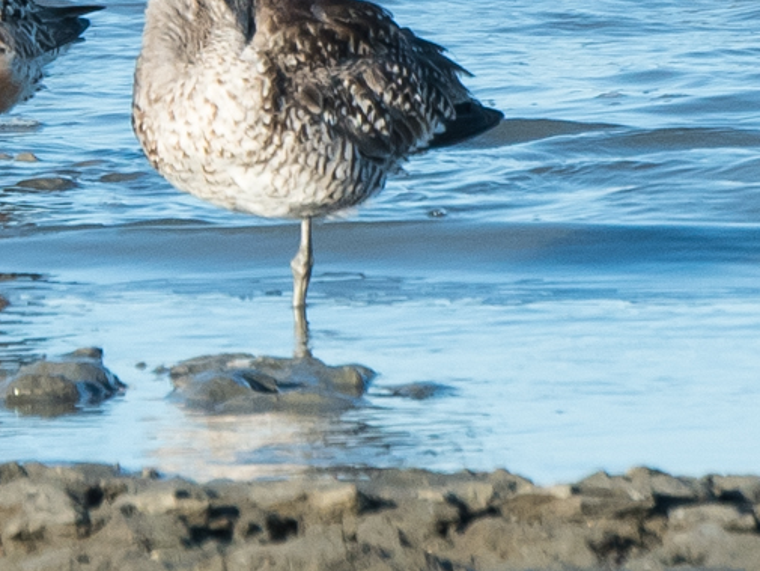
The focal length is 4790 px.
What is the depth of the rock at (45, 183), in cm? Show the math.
Edges: (16, 183), (77, 183)
Physical size ≈ 19.0 cm
Apparent size = 77 − 16 = 61 px
Depth = focal length × physical size / apparent size = 4790 × 19.0 / 61 = 1492.0 cm
